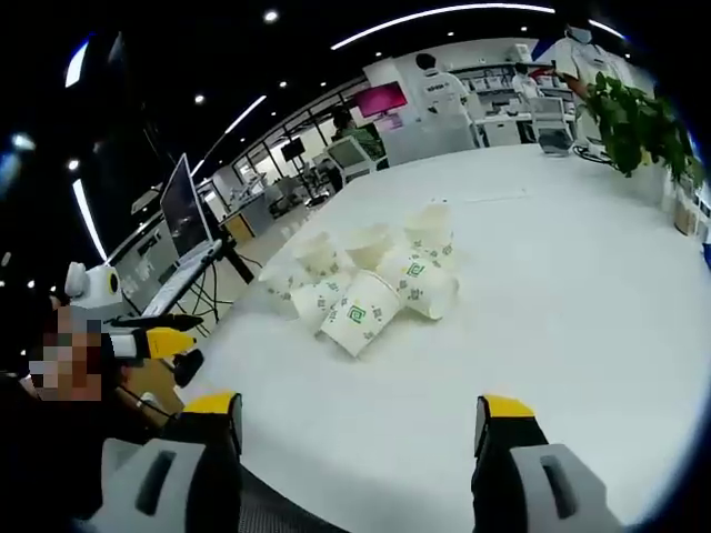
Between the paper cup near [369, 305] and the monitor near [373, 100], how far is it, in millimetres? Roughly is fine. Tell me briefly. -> ~2888 mm
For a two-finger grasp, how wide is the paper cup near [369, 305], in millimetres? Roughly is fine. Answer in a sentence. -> My estimate is 54 mm.
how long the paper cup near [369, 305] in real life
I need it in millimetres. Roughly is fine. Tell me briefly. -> 81 mm end to end.
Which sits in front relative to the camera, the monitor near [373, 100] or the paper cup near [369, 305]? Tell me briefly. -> The paper cup, I think.
